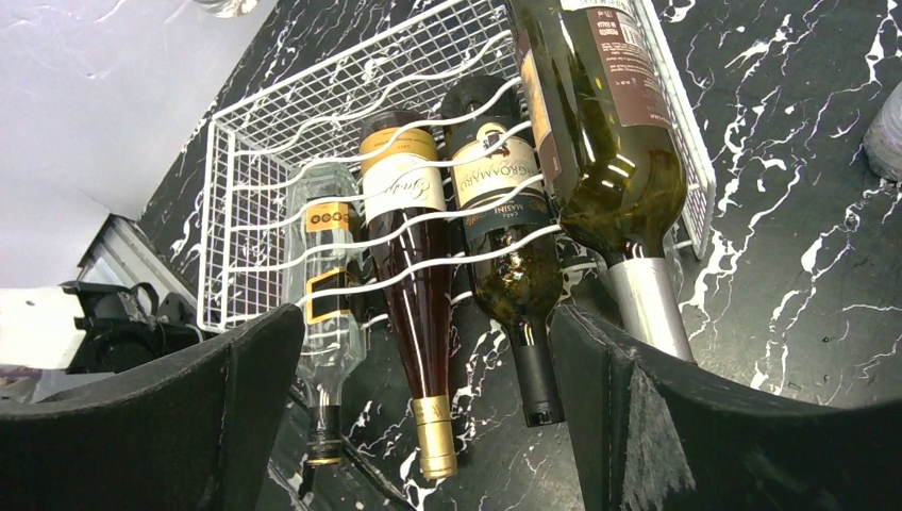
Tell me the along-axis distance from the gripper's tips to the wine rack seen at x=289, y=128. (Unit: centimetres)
Looks like 30.6 centimetres.
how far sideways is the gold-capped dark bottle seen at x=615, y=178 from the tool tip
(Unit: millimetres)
Close to 92 millimetres right.
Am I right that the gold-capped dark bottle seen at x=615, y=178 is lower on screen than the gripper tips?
No.
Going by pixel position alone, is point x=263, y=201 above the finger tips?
Yes.
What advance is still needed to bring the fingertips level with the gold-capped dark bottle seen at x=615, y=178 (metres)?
About 0.098 metres.
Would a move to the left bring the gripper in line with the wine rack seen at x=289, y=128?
Yes.
